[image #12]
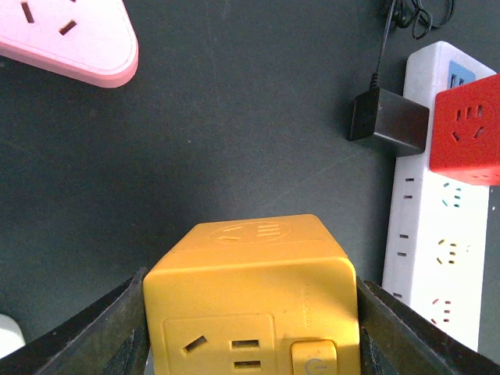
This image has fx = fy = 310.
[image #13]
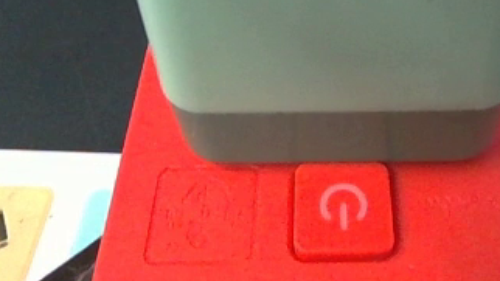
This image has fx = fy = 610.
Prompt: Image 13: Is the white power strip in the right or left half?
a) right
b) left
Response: b

